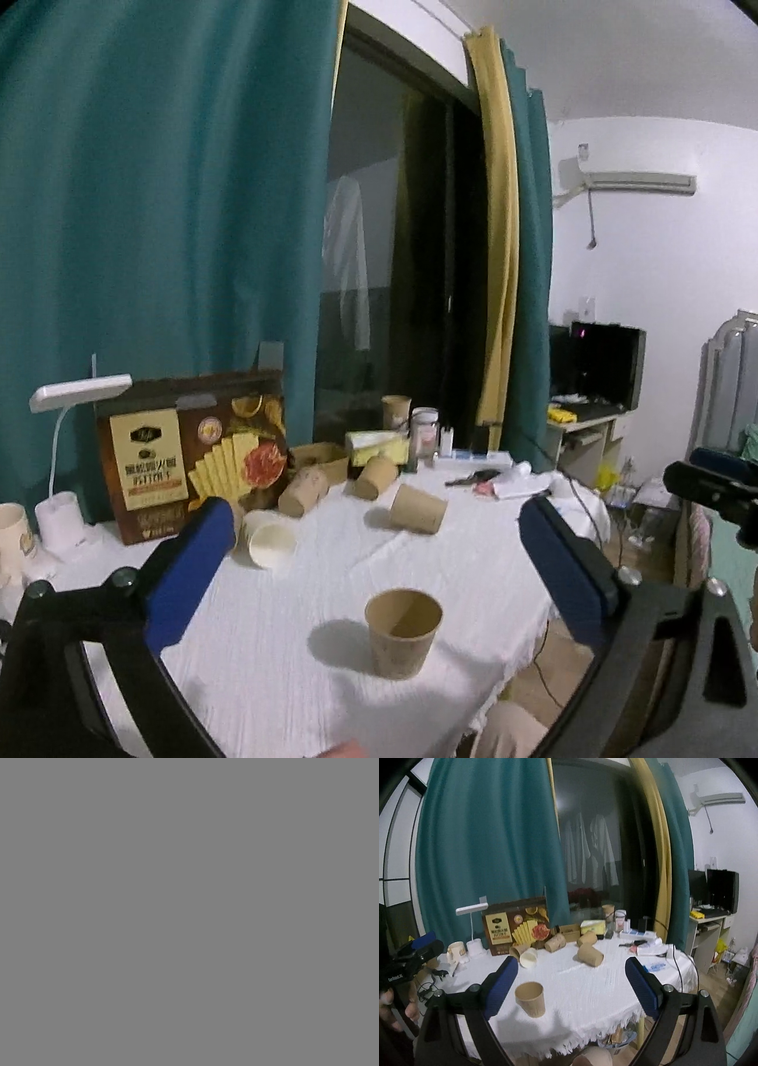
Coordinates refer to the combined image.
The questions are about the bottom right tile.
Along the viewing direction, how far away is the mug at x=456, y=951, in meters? 0.564 meters
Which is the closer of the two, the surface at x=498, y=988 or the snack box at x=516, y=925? The surface at x=498, y=988
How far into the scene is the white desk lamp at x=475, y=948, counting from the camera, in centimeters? 64.0 centimeters
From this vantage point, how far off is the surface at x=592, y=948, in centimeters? 53.6 centimeters
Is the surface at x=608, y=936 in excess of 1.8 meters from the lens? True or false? False
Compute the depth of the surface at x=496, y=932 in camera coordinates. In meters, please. 0.636 meters
